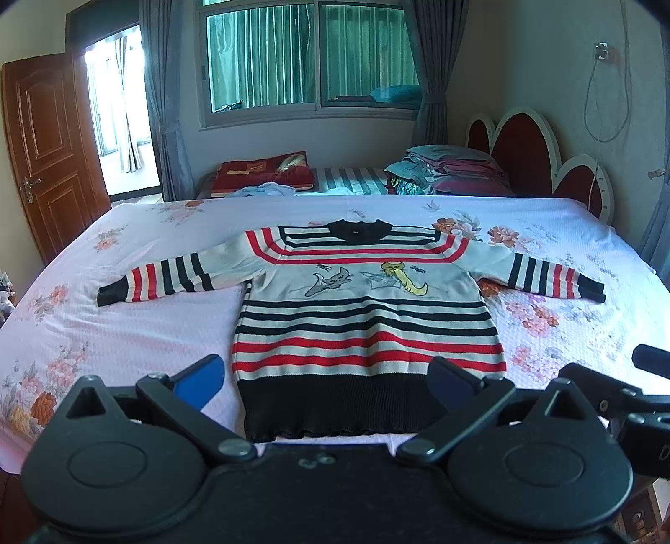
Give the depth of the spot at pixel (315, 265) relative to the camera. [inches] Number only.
24.9
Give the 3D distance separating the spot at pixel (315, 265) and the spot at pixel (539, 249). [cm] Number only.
58.7
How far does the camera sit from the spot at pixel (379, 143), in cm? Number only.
210.0
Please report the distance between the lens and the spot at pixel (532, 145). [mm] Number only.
1308
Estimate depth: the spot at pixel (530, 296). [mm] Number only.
538
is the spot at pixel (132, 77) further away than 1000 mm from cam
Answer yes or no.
Yes
